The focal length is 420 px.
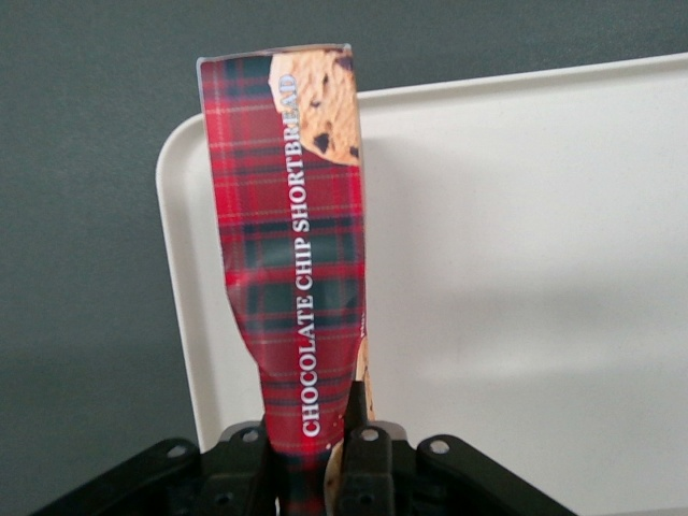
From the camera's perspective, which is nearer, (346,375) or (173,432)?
(346,375)

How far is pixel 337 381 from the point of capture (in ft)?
0.355

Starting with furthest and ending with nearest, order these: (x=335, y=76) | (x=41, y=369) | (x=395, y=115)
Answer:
(x=41, y=369), (x=395, y=115), (x=335, y=76)

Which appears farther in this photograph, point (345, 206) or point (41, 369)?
point (41, 369)

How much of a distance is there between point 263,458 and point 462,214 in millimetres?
159

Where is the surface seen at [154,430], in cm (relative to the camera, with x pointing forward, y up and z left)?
(23.9, -9.6, 11.1)

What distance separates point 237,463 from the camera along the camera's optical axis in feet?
0.338

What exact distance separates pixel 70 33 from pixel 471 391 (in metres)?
0.285

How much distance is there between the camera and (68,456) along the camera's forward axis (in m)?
0.242

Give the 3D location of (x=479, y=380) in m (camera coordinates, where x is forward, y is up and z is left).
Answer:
(0.228, -0.064, -0.073)

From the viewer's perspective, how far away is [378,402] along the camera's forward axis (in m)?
0.231

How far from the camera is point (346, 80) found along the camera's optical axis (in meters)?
0.101

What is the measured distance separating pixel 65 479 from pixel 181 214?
173mm

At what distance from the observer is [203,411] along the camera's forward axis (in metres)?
0.227

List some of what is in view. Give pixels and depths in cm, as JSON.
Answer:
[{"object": "pale tray", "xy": [516, 291], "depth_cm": 22.3}, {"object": "red cookie box", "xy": [292, 247], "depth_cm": 10.4}]

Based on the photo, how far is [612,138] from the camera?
0.214 metres

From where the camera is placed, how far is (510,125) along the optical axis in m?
0.214

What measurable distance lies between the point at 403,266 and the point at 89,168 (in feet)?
0.580
